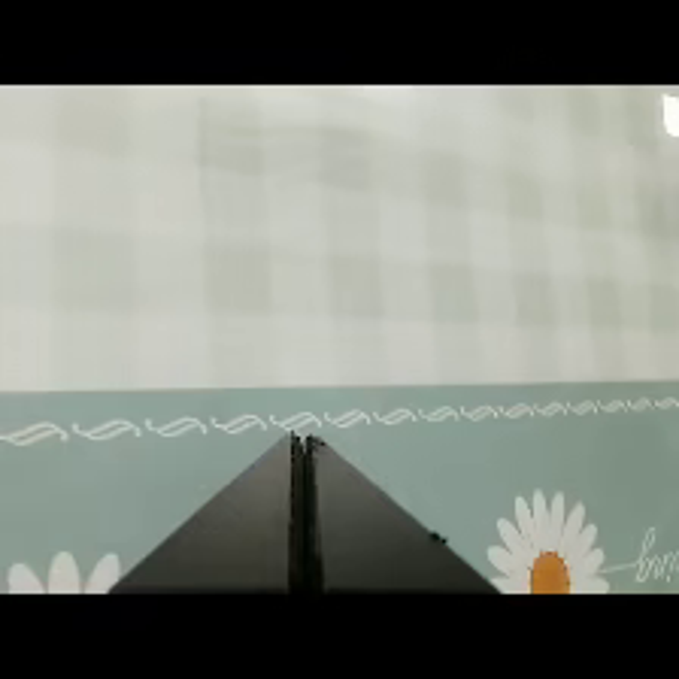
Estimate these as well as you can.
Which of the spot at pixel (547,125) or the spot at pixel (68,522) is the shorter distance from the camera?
spot at pixel (68,522)
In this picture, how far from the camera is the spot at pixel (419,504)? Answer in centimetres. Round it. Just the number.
44
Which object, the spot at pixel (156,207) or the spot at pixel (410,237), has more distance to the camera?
spot at pixel (410,237)
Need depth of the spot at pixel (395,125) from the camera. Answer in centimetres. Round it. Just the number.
46
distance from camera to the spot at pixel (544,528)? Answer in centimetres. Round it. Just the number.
49
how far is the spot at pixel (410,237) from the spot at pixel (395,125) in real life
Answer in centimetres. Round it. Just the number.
7
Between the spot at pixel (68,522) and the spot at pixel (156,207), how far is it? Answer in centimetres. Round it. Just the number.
16
